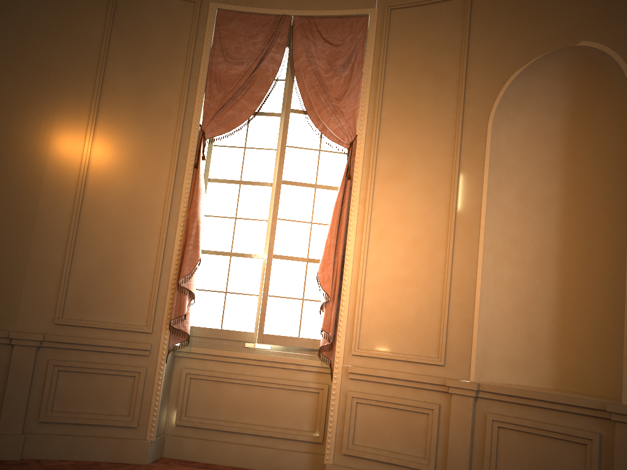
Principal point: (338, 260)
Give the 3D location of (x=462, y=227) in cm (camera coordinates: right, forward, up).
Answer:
(88, 383, 23)

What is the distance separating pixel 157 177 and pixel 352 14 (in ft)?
6.86

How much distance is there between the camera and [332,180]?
4.51 meters

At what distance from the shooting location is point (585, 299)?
3.67 metres

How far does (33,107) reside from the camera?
412 centimetres

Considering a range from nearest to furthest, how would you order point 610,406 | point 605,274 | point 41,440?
point 610,406
point 605,274
point 41,440

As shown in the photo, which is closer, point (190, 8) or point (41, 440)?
point (41, 440)

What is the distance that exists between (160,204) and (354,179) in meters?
1.55

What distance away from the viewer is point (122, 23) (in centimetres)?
442

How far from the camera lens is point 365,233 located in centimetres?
413

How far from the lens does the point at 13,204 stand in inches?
158

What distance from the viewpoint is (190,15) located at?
4.55 m

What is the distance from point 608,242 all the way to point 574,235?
258 millimetres

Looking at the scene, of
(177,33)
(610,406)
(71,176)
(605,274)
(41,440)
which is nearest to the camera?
(610,406)

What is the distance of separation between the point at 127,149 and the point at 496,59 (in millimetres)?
2907

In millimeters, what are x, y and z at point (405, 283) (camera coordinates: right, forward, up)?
(486, 3971, -168)

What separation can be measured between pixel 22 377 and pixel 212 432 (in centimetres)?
144

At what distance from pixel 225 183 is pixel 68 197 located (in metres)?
1.21

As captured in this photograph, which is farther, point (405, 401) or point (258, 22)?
point (258, 22)

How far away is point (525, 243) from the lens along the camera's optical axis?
390 centimetres

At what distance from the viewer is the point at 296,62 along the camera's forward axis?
4.53 metres

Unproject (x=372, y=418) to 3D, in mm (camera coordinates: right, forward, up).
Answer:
(244, 3899, -1141)

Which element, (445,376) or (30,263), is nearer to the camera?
(445,376)
